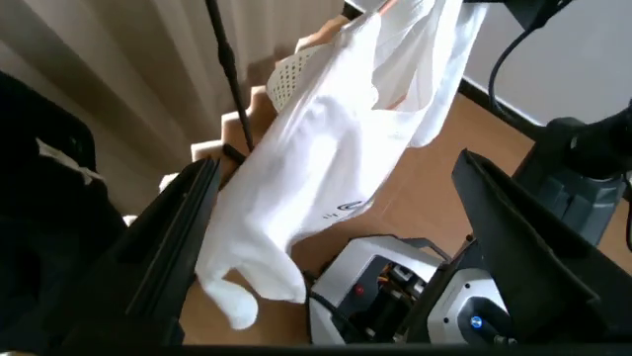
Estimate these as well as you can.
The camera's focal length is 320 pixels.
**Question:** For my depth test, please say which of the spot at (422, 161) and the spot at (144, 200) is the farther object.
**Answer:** the spot at (422, 161)

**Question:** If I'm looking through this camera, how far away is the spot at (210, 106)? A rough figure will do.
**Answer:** about 1.2 m

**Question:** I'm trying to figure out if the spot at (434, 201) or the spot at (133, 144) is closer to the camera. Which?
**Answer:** the spot at (133, 144)

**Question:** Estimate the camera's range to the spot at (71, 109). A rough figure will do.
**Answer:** about 0.8 m

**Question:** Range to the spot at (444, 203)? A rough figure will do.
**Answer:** about 1.4 m

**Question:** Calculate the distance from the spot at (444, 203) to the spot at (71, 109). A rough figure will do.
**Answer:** about 1.4 m

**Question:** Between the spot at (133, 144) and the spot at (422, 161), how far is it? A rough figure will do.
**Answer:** about 1.2 m

